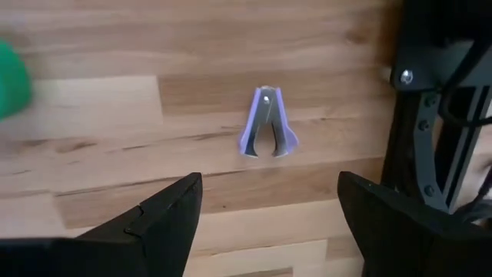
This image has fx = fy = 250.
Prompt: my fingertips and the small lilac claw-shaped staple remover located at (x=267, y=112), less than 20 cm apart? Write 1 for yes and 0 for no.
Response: 1

